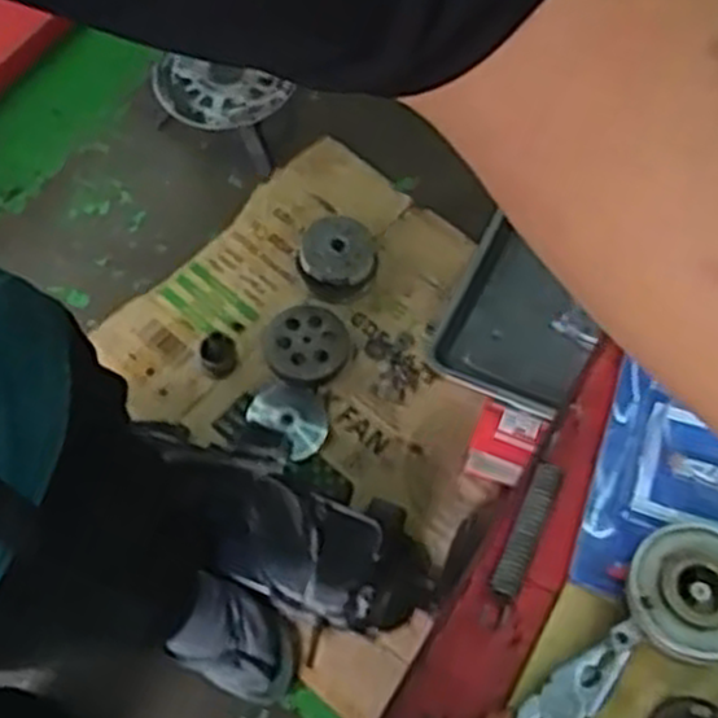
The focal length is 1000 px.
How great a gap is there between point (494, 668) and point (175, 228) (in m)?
1.107

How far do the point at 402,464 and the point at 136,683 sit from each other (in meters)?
0.437

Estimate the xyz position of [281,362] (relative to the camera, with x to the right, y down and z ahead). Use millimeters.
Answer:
(-109, 4, 1416)

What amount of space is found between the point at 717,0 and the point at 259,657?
1131mm

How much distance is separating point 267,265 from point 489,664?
1006mm

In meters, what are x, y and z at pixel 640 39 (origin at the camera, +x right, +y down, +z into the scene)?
(0.055, -0.062, 0.194)

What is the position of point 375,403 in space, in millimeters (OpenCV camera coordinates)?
(23, 62, 1425)

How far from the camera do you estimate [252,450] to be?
4.124 feet

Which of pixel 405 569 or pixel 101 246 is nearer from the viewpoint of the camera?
pixel 405 569

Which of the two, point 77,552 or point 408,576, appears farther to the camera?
point 408,576

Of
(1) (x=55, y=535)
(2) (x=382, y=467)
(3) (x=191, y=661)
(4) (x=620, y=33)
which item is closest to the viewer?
(4) (x=620, y=33)

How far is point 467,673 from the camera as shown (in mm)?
593

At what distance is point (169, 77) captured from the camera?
1.532 metres

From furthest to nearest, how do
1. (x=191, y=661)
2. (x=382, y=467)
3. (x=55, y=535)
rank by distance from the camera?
(x=382, y=467)
(x=191, y=661)
(x=55, y=535)

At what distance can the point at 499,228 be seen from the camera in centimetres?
153.9

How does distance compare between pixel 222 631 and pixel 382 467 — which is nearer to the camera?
pixel 222 631

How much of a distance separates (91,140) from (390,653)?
0.938m

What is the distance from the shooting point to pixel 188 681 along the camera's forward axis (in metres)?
1.246

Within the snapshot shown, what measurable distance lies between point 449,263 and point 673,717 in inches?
40.65

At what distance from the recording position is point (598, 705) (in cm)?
55.5

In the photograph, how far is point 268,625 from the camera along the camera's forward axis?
49.60 inches

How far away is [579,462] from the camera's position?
2.126 feet

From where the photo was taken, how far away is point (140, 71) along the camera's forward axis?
166.3 centimetres
